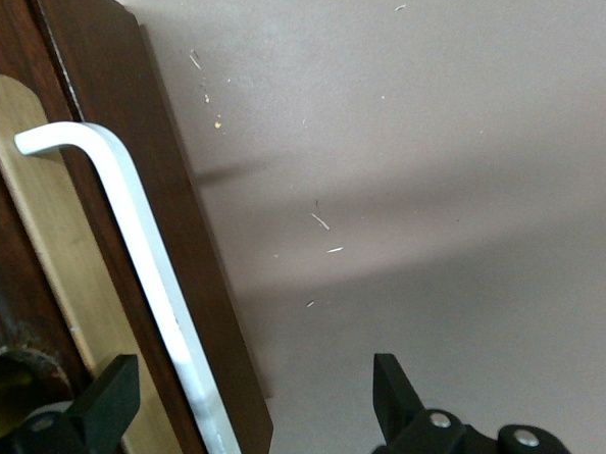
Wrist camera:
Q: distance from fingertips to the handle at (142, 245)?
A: 0.070 m.
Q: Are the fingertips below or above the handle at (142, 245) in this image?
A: Below.
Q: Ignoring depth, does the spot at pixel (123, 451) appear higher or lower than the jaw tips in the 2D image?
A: Lower.
